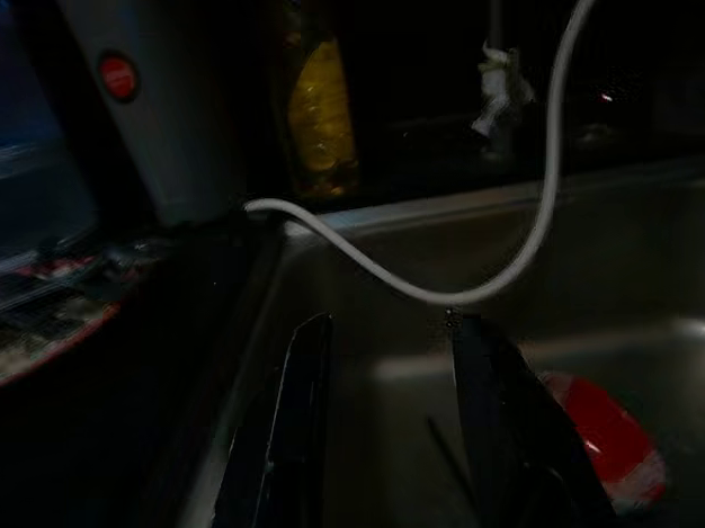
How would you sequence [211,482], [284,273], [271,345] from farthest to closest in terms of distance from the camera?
[284,273] > [271,345] > [211,482]

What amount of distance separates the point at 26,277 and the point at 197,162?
182 millimetres

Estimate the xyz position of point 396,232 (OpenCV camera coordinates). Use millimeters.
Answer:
(48, -34, 489)

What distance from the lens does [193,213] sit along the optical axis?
477mm

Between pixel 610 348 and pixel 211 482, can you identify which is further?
pixel 610 348

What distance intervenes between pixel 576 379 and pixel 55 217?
55.0 centimetres

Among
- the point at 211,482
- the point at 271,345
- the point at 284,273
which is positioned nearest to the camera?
the point at 211,482

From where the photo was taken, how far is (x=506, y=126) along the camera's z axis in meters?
0.486

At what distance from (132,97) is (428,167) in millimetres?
320

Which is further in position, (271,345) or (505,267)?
(505,267)

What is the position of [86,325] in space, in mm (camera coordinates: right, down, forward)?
(-163, 38, 279)

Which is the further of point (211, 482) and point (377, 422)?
point (377, 422)

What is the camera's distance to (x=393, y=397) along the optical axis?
507 mm

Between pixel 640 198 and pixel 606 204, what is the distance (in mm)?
34

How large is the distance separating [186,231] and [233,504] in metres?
0.457

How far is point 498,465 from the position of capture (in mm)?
73

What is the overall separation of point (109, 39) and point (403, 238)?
0.335 m

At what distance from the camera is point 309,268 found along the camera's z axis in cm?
46.7

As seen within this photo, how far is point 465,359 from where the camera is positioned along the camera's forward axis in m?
0.098

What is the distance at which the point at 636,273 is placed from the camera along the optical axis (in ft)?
1.619

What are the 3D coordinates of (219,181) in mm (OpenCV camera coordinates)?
(-140, -87, 478)

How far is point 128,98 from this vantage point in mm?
429

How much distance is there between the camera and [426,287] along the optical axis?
505mm
